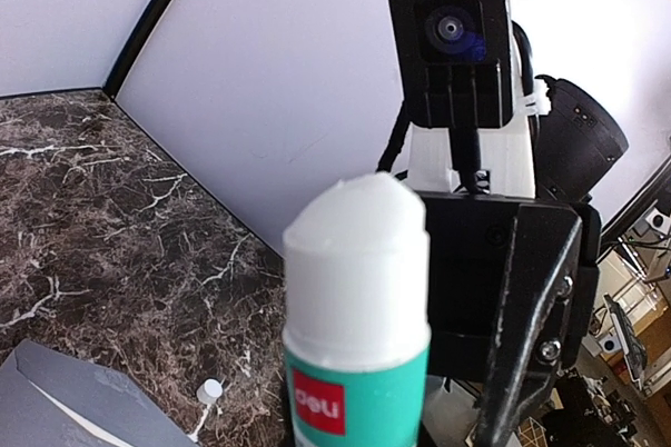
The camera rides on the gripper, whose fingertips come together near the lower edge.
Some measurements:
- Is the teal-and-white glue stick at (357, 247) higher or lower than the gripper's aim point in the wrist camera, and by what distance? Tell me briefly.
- Moving 65 mm up aligns it.
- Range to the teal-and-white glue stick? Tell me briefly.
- It's 49 mm away.
